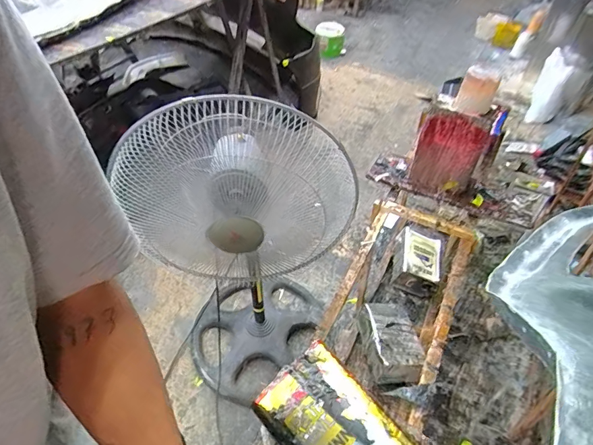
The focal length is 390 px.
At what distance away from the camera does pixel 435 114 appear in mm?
1023

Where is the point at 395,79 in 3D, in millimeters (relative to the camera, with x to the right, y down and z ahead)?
(689, -993, 2690)

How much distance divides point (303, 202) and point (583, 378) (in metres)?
0.527

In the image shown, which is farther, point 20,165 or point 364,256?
point 364,256

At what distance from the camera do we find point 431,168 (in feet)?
3.701

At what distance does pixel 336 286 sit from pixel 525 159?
1334 mm

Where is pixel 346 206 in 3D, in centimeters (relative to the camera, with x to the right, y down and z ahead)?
(10.5, -3.3, 81.2)

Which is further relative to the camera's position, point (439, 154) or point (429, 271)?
point (429, 271)

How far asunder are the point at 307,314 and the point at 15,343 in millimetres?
1243

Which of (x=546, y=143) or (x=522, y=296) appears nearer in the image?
(x=522, y=296)

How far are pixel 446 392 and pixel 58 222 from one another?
0.768 metres

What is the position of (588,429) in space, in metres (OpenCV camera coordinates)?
(0.355, 0.252, 0.471)

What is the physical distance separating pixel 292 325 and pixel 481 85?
94.8 cm

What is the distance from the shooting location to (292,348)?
1.342 m

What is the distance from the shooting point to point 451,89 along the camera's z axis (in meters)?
1.223

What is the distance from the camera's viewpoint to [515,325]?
63.5 cm

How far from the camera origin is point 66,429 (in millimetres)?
390

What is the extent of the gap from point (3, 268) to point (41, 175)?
60 mm

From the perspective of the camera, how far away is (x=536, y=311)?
67.7cm

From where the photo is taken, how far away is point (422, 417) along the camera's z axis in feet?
2.395

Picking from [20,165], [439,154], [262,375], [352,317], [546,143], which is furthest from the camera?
[546,143]

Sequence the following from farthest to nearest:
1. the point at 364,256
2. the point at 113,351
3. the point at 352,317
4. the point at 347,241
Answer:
the point at 347,241 > the point at 352,317 > the point at 364,256 > the point at 113,351

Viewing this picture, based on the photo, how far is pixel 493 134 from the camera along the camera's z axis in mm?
1204
